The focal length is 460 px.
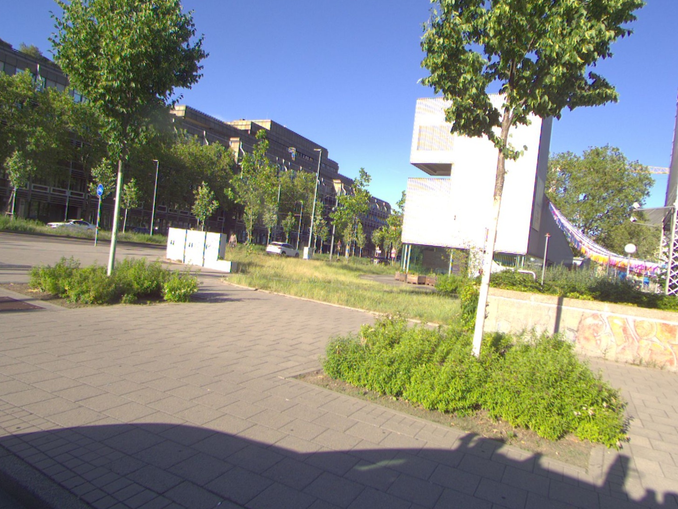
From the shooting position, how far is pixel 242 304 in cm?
933

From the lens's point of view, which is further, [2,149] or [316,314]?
[2,149]

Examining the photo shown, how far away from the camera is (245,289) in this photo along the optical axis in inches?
474

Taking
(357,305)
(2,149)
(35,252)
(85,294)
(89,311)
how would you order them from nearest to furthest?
(89,311) → (85,294) → (357,305) → (35,252) → (2,149)

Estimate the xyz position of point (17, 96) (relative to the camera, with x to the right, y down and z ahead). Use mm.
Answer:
(-35035, -16567, 51935)

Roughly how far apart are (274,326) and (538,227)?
99.4ft

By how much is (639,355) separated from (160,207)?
82967mm

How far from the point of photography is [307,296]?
11374mm

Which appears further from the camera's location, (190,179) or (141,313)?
(190,179)

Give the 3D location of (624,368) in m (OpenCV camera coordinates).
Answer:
(4.56, 1.75, 7.08)

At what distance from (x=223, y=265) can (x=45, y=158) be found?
148 feet

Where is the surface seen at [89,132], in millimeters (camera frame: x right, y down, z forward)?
(-30600, -14420, 58023)

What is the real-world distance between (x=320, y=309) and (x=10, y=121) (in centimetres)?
5666

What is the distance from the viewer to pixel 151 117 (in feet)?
29.7

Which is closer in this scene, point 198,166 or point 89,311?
point 89,311

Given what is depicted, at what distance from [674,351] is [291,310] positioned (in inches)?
264

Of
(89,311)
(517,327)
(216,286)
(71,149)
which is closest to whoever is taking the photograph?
(89,311)

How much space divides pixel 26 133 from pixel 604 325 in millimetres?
57624

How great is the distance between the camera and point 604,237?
3005 inches

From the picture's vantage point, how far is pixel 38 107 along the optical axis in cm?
5441

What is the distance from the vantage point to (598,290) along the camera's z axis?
41.4 feet

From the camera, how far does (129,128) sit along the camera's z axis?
8919 millimetres

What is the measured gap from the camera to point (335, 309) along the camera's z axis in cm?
1016
